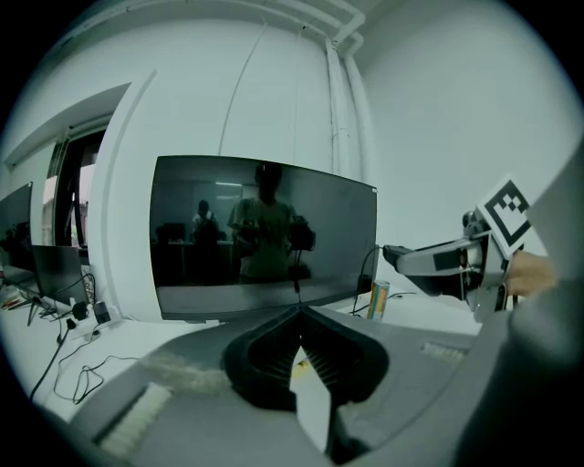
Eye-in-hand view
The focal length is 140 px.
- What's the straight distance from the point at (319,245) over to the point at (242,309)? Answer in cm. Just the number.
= 24.2
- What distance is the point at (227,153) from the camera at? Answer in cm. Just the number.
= 43.6
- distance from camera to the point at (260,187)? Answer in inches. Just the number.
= 11.0
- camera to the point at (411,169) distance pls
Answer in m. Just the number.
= 0.561
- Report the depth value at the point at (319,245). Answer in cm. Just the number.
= 34.3
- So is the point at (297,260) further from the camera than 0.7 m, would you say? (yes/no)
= no
